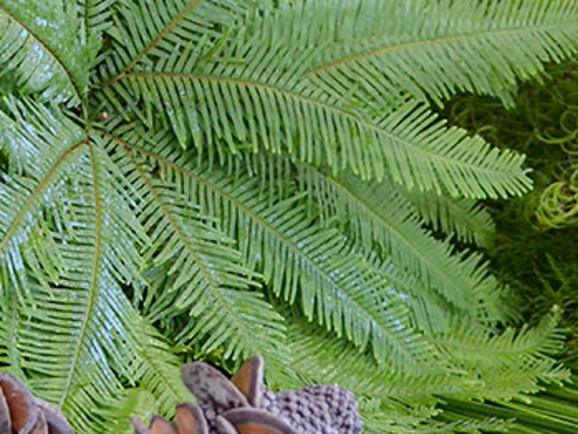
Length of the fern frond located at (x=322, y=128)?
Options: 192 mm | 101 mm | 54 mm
192 mm
